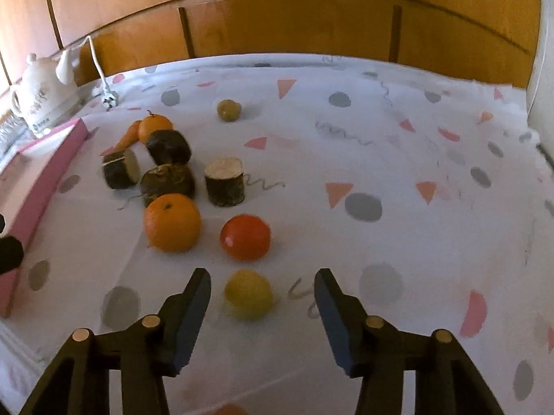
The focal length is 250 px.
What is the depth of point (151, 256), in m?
0.160
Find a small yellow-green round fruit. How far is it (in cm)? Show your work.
Location: (247, 290)
Edge pixels: (229, 303), (270, 284)
Size in pixels = sqrt((270 - 229)^2 + (303 - 284)^2) = 45 px
Physical size: about 2.4 cm
Distance = focal length * physical size / size in pixels = 250 * 2.4 / 45 = 13.3 cm
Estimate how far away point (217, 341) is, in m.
0.120
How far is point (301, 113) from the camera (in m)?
0.274
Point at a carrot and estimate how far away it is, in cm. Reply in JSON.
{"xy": [129, 139], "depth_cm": 26.0}
